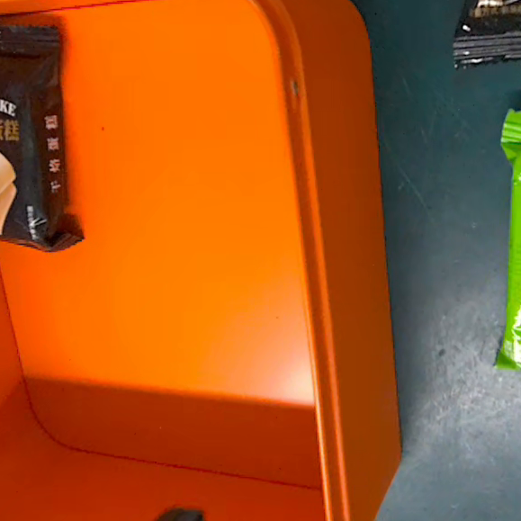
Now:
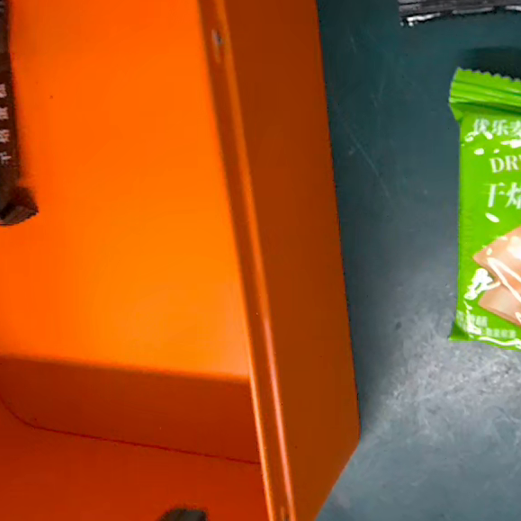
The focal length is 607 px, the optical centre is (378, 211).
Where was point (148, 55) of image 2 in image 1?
[201, 89]
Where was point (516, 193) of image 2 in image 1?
out of view
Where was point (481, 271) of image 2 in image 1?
out of view
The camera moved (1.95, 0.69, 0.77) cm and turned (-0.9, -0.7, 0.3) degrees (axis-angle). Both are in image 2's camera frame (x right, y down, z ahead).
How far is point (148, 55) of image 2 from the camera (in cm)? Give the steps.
In image 1: (201, 89)
Lens distortion: small, but non-square pixels can throw off triangulation
Estimated depth ≈ 21.6 cm
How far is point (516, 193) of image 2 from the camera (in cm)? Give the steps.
In image 1: out of view, so can't triangulate
Estimated depth ≈ 17.4 cm
